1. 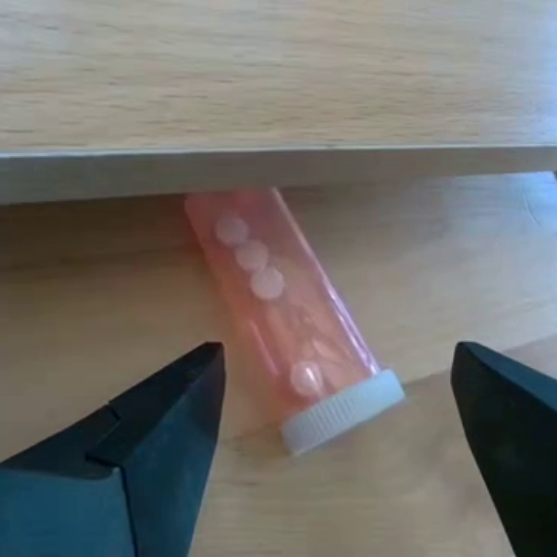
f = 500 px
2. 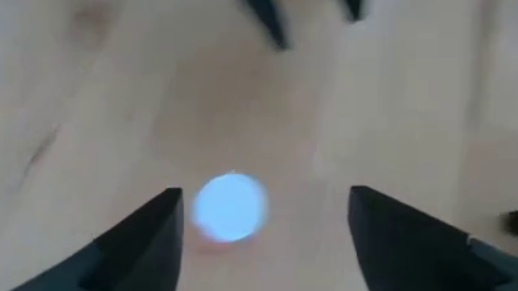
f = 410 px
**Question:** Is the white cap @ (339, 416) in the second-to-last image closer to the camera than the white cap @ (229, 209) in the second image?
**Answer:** Yep

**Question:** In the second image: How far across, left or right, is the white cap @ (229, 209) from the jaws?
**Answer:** Left by 0.012 meters

